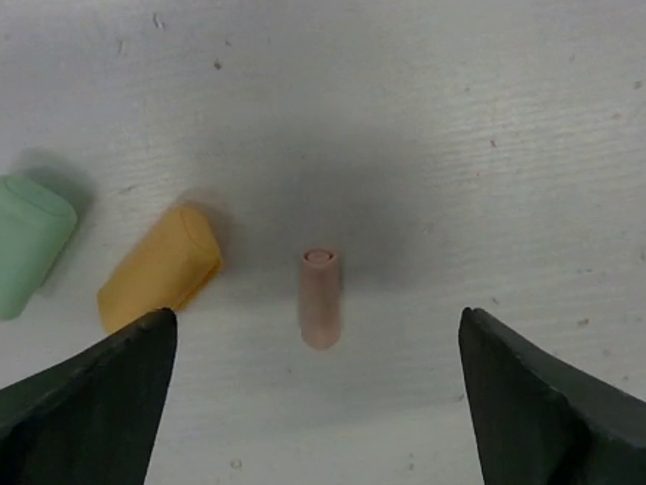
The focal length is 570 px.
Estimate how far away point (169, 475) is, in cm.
21.1
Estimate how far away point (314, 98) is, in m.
0.160
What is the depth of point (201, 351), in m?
0.190
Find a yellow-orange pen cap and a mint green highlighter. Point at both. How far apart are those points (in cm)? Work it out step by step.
Yellow-orange pen cap: pixel (175, 261), depth ~ 15.8 cm
Mint green highlighter: pixel (22, 225), depth ~ 15.2 cm
Offset across the image ~ 4.1 cm
Depth offset = 15.8 - 15.2 = 0.6 cm
Straight-line distance = sqrt(offset across the image**2 + depth offset**2) = sqrt(4.1**2 + 0.6**2) = 4.1 cm
